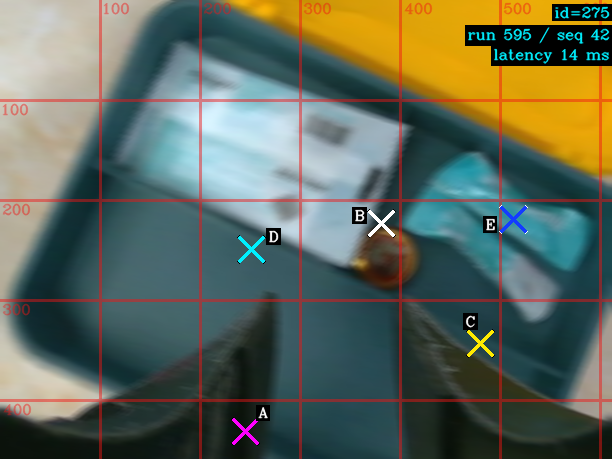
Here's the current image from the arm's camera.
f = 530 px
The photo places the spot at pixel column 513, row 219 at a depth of 22.2 cm.
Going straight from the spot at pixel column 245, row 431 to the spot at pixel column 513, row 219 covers 16.7 cm.
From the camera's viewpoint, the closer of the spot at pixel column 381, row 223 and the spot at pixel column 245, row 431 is the spot at pixel column 245, row 431.
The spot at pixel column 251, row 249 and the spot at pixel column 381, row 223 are 5.7 cm apart.
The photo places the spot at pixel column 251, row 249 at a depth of 22.9 cm.
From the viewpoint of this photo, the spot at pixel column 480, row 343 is 21.4 cm away.
